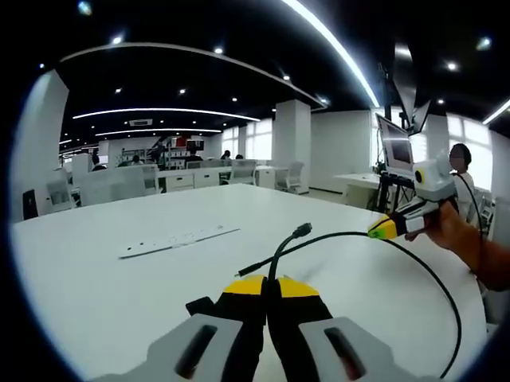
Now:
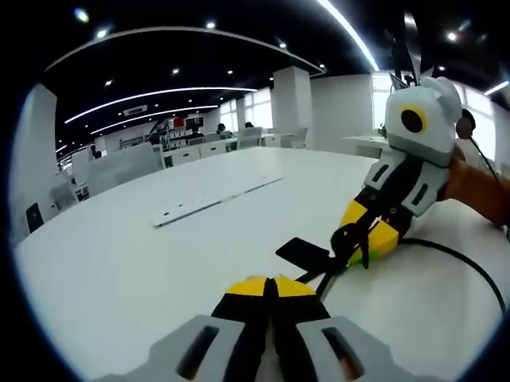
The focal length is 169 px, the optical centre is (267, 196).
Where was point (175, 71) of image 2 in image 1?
[182, 91]
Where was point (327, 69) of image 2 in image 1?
[328, 104]
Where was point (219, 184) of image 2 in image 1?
[182, 226]
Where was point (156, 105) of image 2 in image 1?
[161, 121]
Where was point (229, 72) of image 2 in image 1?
[234, 99]
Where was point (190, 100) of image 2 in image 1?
[194, 122]
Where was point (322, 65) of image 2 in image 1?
[323, 100]
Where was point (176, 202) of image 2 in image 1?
[141, 238]
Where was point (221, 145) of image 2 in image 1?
[215, 173]
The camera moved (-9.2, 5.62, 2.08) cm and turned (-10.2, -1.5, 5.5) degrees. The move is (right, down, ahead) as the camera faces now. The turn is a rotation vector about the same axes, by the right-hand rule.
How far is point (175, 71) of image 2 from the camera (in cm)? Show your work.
In image 1: (182, 91)
Lens distortion: too large to triangulate
Depth by eye ≈ 264.8 cm
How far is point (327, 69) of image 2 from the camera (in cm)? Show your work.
In image 1: (328, 104)
Lens distortion: too large to triangulate
Depth by eye ≈ 356.2 cm
